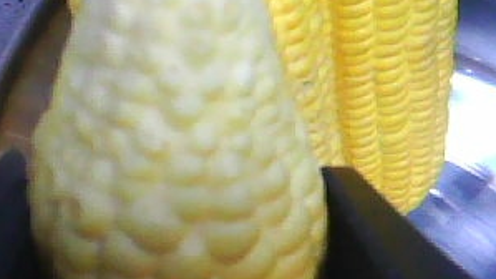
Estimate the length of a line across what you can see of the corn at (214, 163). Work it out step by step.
Real size ≈ 3.4 cm
Edge pixels: (31, 167), (315, 162)
Apparent size = √((315 - 31)² + (167 - 162)²) = 284 px
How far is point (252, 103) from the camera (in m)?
0.090
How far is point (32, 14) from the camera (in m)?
0.174
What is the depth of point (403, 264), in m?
0.089
